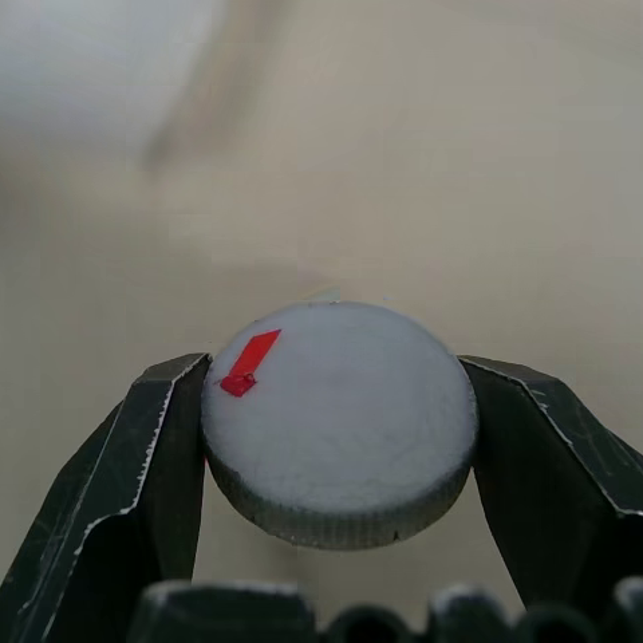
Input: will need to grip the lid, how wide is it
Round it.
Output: 4cm
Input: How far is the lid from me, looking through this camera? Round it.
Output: 8cm
